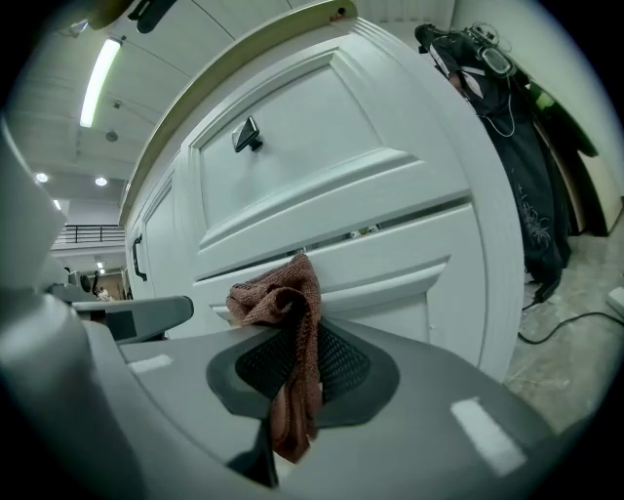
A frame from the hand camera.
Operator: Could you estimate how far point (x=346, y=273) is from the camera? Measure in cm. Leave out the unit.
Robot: 10.0
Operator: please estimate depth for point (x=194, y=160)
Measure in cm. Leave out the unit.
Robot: 15.5
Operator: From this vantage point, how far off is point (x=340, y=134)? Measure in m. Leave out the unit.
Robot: 0.099
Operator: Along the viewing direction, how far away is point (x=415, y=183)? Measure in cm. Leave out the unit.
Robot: 8.2
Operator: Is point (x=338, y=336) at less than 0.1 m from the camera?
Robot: Yes.
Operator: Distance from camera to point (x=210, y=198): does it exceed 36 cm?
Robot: No.
